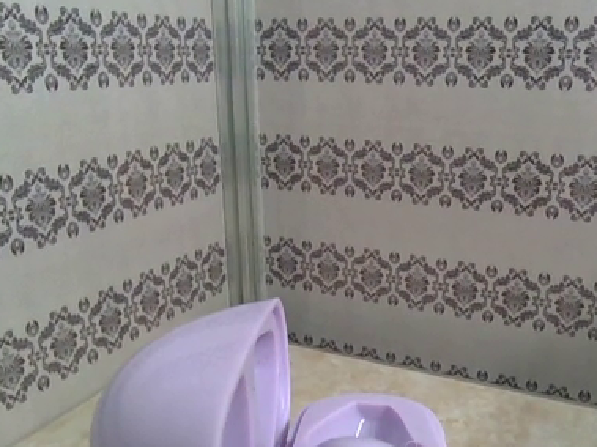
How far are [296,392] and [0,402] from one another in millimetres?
271

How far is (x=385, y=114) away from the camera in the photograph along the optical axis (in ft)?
2.323

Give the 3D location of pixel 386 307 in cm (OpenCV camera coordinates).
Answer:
(11.1, 10.6, 76.5)

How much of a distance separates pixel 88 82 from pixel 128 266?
0.190m

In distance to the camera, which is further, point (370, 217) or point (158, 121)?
point (370, 217)

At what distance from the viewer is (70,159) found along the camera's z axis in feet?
1.974

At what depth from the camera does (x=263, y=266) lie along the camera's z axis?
2.763 feet

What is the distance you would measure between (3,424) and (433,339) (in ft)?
1.521

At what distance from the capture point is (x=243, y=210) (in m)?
0.814

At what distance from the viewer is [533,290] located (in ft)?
2.188

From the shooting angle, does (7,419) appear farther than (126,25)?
No

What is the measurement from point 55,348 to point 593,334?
553 millimetres

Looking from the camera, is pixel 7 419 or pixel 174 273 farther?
pixel 174 273

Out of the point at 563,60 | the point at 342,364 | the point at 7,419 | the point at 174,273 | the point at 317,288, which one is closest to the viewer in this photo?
the point at 7,419

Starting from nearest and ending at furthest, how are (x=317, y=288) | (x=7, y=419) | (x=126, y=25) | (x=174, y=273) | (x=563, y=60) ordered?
(x=7, y=419), (x=563, y=60), (x=126, y=25), (x=174, y=273), (x=317, y=288)

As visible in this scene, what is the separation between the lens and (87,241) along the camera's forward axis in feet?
2.060

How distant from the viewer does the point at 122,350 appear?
2.230 feet

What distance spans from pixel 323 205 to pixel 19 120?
1.156 ft

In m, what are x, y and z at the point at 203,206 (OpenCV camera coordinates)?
(-0.114, -0.019, 0.780)

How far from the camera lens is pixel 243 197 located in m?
0.810

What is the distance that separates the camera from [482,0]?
627 millimetres

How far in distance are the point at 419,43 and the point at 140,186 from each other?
0.335m

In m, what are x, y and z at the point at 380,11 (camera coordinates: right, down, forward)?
(0.090, -0.229, 0.683)
